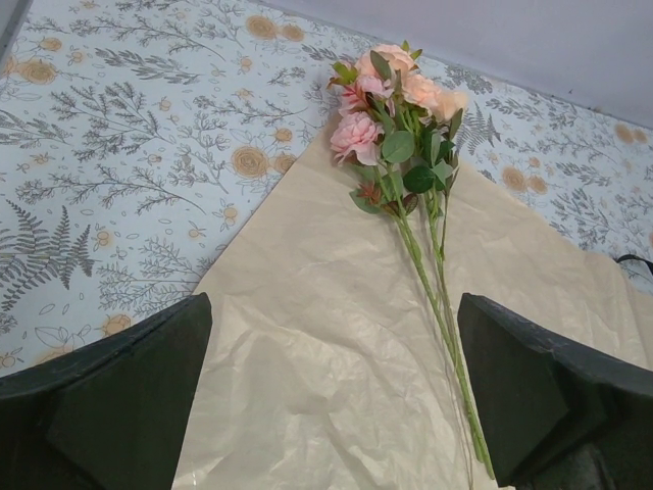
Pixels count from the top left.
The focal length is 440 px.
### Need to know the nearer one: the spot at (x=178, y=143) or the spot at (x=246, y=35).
spot at (x=178, y=143)

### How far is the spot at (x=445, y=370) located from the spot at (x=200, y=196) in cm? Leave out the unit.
30.4

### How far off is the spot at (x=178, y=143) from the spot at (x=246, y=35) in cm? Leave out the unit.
18.5

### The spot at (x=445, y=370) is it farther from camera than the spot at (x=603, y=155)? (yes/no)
No.

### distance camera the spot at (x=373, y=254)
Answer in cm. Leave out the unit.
47.4

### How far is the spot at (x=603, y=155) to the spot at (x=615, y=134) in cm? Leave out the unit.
7.0

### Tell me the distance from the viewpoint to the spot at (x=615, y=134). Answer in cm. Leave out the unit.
71.0

